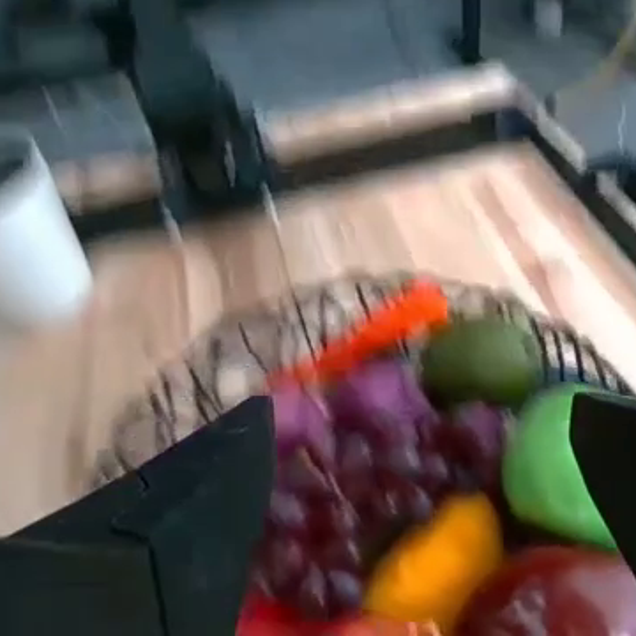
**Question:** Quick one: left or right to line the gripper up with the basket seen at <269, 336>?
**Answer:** Left

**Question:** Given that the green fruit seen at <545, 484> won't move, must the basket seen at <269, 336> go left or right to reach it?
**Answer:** Right

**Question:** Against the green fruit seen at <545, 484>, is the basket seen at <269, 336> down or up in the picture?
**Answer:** Up

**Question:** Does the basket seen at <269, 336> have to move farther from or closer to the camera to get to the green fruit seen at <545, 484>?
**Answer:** Closer

